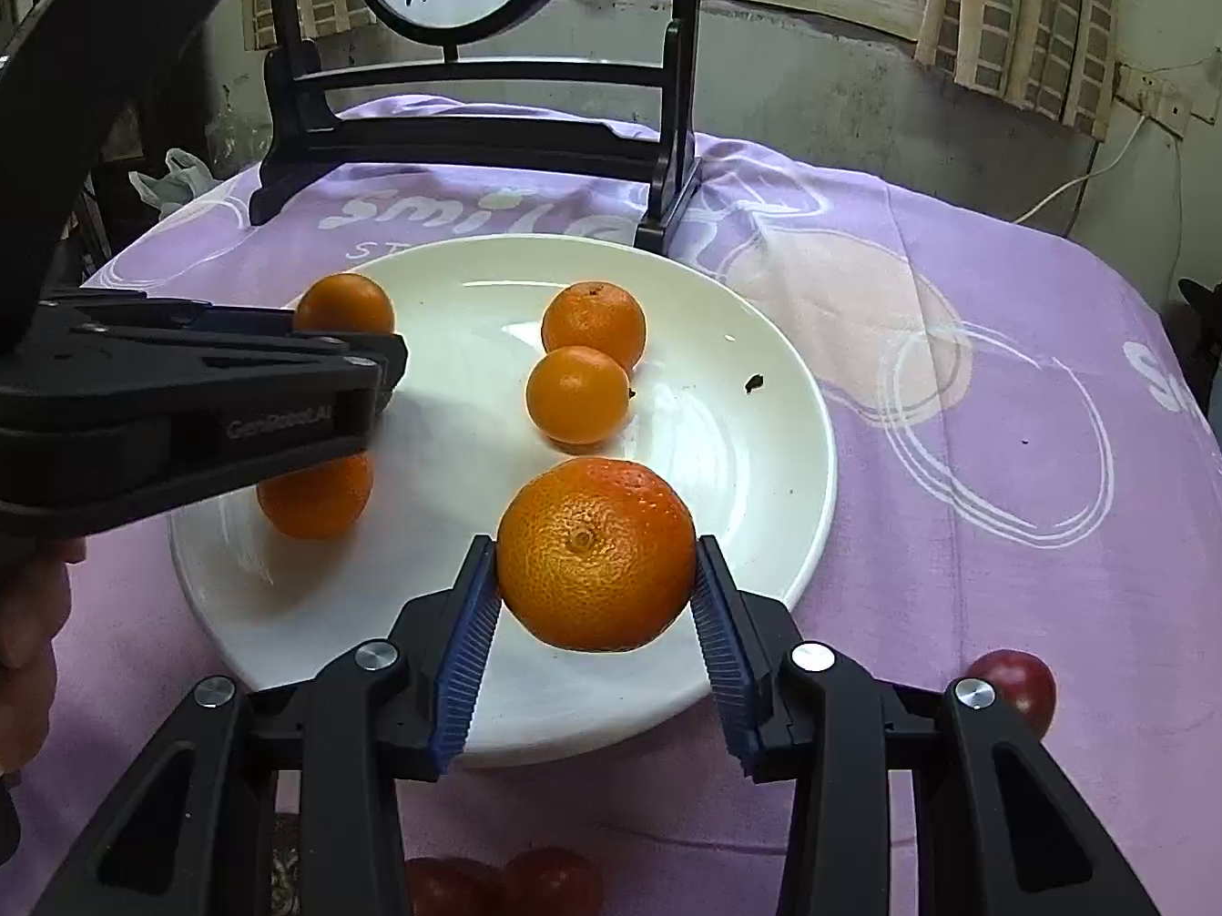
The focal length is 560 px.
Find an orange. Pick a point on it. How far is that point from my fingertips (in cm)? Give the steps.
Where the fingertips would meet: pixel (601, 564), depth: about 12.9 cm
Orange: pixel (595, 543), depth: about 10.4 cm
Forward = object depth - fingertip depth = 10.4 - 12.9 = -2.5 cm
Right of the fingertips: about -0.1 cm
Down from the fingertips: about -1.1 cm
Total distance = sqrt(forward^2 + right^2 + down^2) = sqrt((-2.5)^2 + (-0.1)^2 + (-1.1)^2) = 2.7 cm
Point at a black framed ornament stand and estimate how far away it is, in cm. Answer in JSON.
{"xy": [312, 139], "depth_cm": 42.0}
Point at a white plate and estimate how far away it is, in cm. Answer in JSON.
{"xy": [753, 461], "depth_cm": 21.2}
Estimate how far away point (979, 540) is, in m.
0.186
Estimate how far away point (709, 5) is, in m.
0.742
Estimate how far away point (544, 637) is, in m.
0.105
